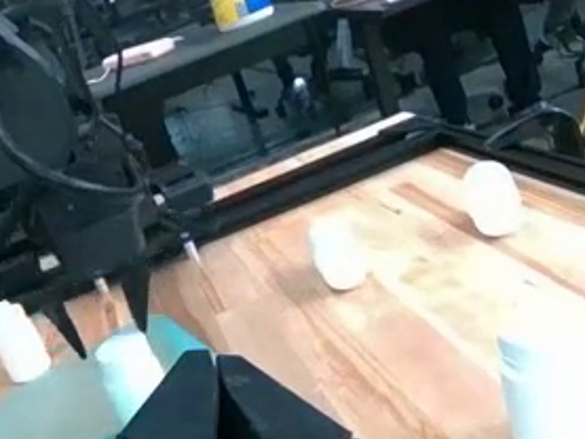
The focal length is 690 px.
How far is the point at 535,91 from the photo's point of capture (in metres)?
3.40

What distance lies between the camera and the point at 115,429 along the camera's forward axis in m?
0.48

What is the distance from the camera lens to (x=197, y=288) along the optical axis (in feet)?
2.21

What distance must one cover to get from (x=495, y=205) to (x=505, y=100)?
311.4 centimetres

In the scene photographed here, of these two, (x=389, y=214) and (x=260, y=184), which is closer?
(x=389, y=214)

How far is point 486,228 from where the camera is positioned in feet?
1.98

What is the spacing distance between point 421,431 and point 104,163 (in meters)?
0.23

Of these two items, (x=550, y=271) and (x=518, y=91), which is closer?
(x=550, y=271)

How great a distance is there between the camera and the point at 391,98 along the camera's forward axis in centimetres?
292.1

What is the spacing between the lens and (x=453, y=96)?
3310mm

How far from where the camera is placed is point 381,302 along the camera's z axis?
1.804 ft

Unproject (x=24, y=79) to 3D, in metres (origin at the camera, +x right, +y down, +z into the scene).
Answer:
(-0.121, -0.064, 0.296)

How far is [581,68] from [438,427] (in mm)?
3580

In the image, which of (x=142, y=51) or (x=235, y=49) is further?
(x=142, y=51)

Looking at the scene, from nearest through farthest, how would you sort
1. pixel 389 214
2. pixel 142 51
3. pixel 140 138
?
pixel 389 214
pixel 140 138
pixel 142 51

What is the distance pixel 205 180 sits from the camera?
0.43 meters

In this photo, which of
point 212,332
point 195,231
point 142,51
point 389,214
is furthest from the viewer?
point 142,51

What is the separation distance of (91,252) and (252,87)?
14.121ft

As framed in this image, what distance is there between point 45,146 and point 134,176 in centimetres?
6.2

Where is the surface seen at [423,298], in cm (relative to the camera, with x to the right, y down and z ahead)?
(9.5, 6.0, 53.6)

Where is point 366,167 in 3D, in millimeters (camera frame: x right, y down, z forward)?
(80, -58, 822)

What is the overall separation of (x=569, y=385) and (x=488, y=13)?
3059mm

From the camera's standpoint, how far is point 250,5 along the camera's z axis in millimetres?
1301
